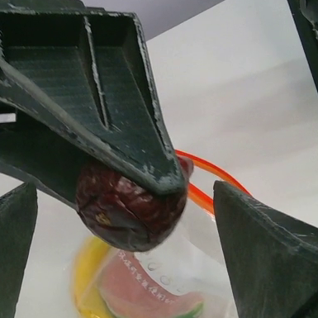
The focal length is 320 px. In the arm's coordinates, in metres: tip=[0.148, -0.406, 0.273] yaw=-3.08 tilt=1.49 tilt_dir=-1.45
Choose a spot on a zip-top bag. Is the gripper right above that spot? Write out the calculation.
Zip-top bag: pixel (189, 269)
Spot straight below the gripper: (124, 190)
Offset right in the image ≈ -0.038 m (as if seen from straight overhead; perspective puts the point's pixel right of the landing spot)
Offset up in the image ≈ -0.004 m
Image right, in the arm's axes = (cos(yaw), sin(yaw)) = (cos(-3.08), sin(-3.08)) = (-0.998, -0.062)
Image up, in the arm's axes = (-sin(yaw), cos(yaw)) = (0.062, -0.998)
Move = offset right × image right + offset up × image up = -0.038 × (-0.998, -0.062) + (-0.004) × (0.062, -0.998) = (0.038, 0.006) m
Goal = tip + move = (0.148, -0.406) + (0.038, 0.006) = (0.186, -0.400) m
Length of the move = √(0.038² + 0.006²) = 0.038 m
Lined up (within 0.02 m)? 0.038 ≥ 0.02, so no
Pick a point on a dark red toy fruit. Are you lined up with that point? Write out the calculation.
Dark red toy fruit: pixel (127, 217)
Spot straight below the gripper: (124, 190)
Offset right in the image ≈ 0.010 m
Offset up in the image ≈ -0.020 m
Image right, in the arm's axes = (cos(yaw), sin(yaw)) = (cos(-3.08), sin(-3.08)) = (-0.998, -0.062)
Image up, in the arm's axes = (-sin(yaw), cos(yaw)) = (0.062, -0.998)
Move = offset right × image right + offset up × image up = 0.010 × (-0.998, -0.062) + (-0.020) × (0.062, -0.998) = (-0.011, 0.019) m
Goal = tip + move = (0.148, -0.406) + (-0.011, 0.019) = (0.137, -0.387) m
Length of the move = √((-0.011)² + 0.019²) = 0.022 m
Lined up (within 0.02 m)? 0.022 ≥ 0.02, so no
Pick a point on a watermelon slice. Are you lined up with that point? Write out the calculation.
Watermelon slice: pixel (153, 308)
Spot straight below the gripper: (124, 190)
Offset right in the image ≈ -0.114 m (as if seen from straight overhead; perspective puts the point's pixel right of the landing spot)
Offset up in the image ≈ -0.018 m
Image right, in the arm's axes = (cos(yaw), sin(yaw)) = (cos(-3.08), sin(-3.08)) = (-0.998, -0.062)
Image up, in the arm's axes = (-sin(yaw), cos(yaw)) = (0.062, -0.998)
Move = offset right × image right + offset up × image up = -0.114 × (-0.998, -0.062) + (-0.018) × (0.062, -0.998) = (0.113, 0.025) m
Goal = tip + move = (0.148, -0.406) + (0.113, 0.025) = (0.261, -0.381) m
Length of the move = √(0.113² + 0.025²) = 0.116 m
Lined up (within 0.02 m)? 0.116 ≥ 0.02, so no
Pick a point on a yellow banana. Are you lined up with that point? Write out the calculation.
Yellow banana: pixel (84, 274)
Spot straight below the gripper: (124, 190)
Offset right in the image ≈ -0.201 m
Offset up in the image ≈ 0.025 m (as if seen from straight overhead; perspective puts the point's pixel below the landing spot)
Image right, in the arm's axes = (cos(yaw), sin(yaw)) = (cos(-3.08), sin(-3.08)) = (-0.998, -0.062)
Image up, in the arm's axes = (-sin(yaw), cos(yaw)) = (0.062, -0.998)
Move = offset right × image right + offset up × image up = -0.201 × (-0.998, -0.062) + 0.025 × (0.062, -0.998) = (0.202, -0.012) m
Goal = tip + move = (0.148, -0.406) + (0.202, -0.012) = (0.350, -0.418) m
Length of the move = √(0.202² + (-0.012)²) = 0.202 m
Lined up (within 0.02 m)? 0.202 ≥ 0.02, so no
